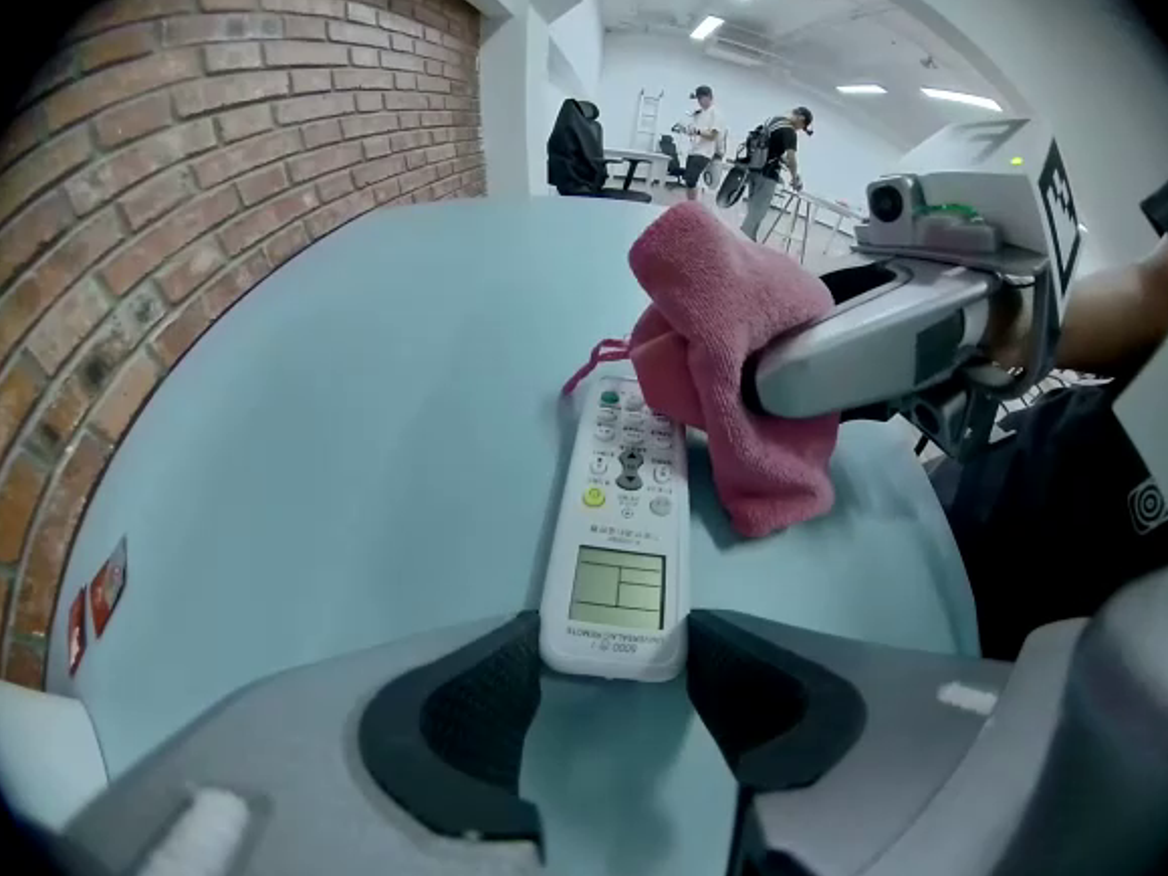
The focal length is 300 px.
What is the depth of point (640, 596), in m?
0.11
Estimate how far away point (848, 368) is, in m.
0.07
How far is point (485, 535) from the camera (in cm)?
11.8
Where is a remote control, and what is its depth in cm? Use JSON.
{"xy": [624, 523], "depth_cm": 12.0}
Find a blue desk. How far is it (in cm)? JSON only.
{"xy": [366, 422], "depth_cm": 14.3}
